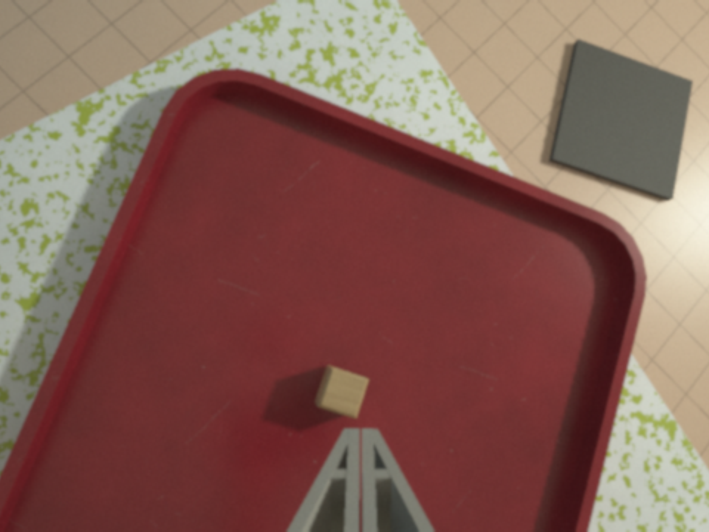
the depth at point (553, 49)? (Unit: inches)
13.3 inches
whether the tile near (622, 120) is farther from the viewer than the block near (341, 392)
yes
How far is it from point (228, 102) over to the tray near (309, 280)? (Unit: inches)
4.3 inches
